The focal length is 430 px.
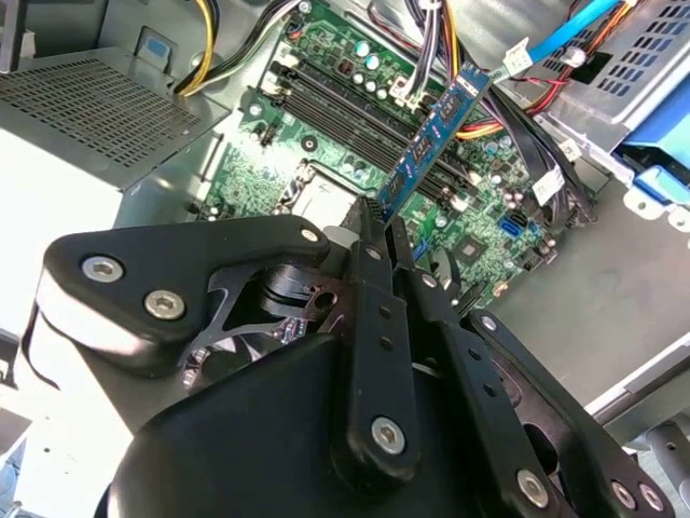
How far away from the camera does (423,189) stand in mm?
308

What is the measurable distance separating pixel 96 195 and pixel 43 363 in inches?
4.76

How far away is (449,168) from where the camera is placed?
0.950 feet

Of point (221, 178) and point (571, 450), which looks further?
point (221, 178)

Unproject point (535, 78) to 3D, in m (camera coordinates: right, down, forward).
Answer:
(0.099, -0.092, 0.220)

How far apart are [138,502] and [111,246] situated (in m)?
0.047

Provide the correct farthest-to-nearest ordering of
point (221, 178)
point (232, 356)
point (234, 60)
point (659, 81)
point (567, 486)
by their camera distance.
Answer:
point (221, 178)
point (232, 356)
point (234, 60)
point (659, 81)
point (567, 486)

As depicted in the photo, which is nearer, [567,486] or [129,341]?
[129,341]

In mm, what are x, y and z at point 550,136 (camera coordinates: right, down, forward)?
(112, -65, 230)

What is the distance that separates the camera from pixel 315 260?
117 mm

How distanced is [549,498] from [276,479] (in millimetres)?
44

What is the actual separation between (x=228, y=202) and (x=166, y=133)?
10.3 centimetres

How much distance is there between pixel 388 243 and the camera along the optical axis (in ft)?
0.504

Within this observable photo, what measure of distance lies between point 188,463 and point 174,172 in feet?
0.701

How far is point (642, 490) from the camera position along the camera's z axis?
8.3 cm

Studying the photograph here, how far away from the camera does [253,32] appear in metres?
0.267

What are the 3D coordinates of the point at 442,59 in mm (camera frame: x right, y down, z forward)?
(53, -106, 229)

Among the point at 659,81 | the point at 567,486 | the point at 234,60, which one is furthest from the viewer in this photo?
the point at 234,60

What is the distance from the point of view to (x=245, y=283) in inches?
3.99

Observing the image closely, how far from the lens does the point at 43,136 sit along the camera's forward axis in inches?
6.93

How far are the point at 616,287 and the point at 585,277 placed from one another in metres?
0.025

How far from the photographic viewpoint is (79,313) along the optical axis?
6.7cm
